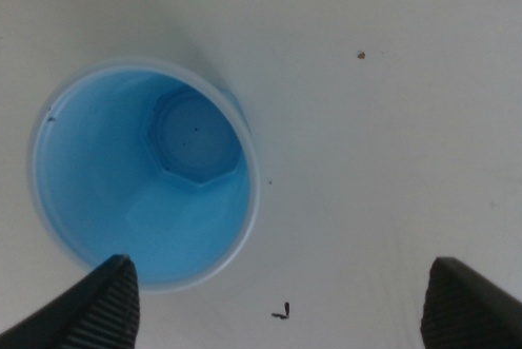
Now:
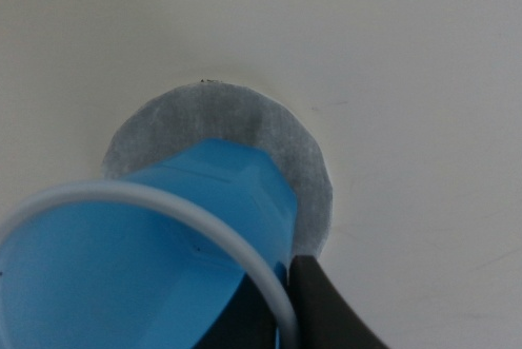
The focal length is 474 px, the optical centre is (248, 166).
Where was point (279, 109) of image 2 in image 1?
out of view
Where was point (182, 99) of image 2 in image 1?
out of view
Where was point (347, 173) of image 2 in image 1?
out of view
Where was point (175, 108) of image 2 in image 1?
out of view
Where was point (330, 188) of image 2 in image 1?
out of view
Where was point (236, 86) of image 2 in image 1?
out of view
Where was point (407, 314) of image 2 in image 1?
out of view
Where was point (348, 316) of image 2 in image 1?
on the gripper
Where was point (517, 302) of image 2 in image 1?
out of view
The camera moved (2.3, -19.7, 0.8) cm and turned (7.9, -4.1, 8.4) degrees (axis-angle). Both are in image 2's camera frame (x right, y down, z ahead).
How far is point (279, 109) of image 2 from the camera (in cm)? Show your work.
Same point in image 1: out of view, so can't triangulate
Depth by eye ≈ 17.0 cm
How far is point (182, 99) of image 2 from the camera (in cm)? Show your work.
Same point in image 1: out of view, so can't triangulate
Depth by eye ≈ 17.7 cm
